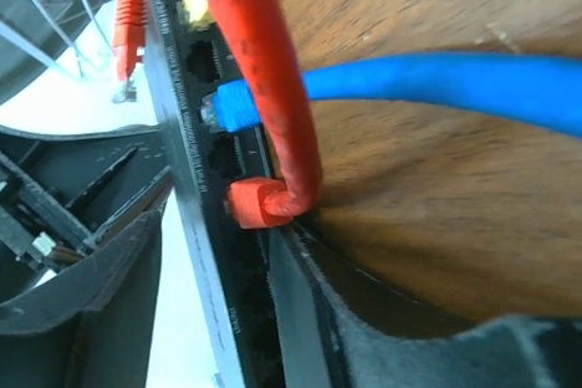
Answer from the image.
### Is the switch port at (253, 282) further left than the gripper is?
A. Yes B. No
B

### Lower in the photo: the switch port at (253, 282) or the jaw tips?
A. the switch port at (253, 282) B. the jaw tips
A

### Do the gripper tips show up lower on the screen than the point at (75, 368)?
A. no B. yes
A

